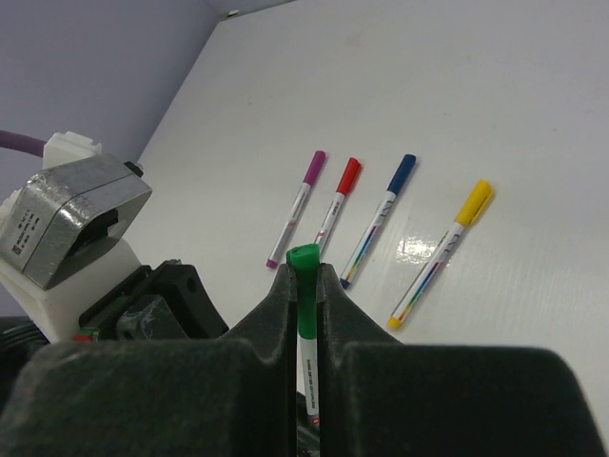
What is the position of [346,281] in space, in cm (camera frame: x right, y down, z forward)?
(3.2, 4.3, 33.5)

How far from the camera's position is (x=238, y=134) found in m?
0.54

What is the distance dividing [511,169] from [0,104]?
676 millimetres

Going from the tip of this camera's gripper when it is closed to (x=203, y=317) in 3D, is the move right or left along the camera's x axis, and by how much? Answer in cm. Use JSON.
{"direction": "left", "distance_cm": 5.2}

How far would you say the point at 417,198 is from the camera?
34.0cm

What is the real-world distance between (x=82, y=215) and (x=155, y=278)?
6.3cm

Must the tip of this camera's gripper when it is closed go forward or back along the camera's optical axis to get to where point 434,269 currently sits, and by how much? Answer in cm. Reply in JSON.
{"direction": "forward", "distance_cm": 14.9}

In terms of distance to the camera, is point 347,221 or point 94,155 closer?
point 94,155

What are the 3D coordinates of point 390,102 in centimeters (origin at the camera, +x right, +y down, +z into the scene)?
(8.7, -14.3, 40.6)

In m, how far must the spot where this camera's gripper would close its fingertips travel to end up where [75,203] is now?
0.09

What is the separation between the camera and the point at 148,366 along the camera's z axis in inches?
1.33

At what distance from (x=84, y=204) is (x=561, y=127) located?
336 millimetres

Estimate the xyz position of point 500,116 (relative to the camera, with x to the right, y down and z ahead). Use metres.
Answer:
(0.169, -0.104, 0.329)

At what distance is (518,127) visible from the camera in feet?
1.04

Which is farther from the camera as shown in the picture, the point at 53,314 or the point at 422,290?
the point at 422,290

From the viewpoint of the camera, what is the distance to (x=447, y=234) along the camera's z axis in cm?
30.2

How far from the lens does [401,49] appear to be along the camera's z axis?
0.43 m

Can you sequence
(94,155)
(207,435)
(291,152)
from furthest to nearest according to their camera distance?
(291,152), (94,155), (207,435)

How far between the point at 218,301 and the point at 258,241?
0.265ft

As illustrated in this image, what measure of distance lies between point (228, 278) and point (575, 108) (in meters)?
0.37

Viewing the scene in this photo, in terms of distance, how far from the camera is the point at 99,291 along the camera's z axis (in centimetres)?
16.2

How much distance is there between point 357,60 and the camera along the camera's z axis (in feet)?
1.53

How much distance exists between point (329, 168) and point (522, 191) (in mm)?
194

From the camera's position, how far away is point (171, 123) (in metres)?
0.67

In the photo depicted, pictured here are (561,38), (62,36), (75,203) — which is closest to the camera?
(75,203)

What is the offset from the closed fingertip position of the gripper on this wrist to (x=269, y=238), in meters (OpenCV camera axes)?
(-0.045, -0.010, 0.268)

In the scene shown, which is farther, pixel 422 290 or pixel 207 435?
pixel 422 290
